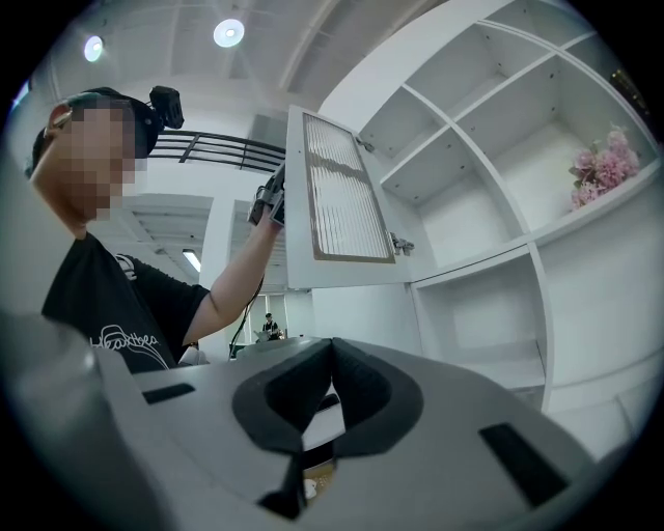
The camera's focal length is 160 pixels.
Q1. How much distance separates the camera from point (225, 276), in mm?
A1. 319

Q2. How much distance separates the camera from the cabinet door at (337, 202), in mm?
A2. 331

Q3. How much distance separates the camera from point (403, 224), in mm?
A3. 449

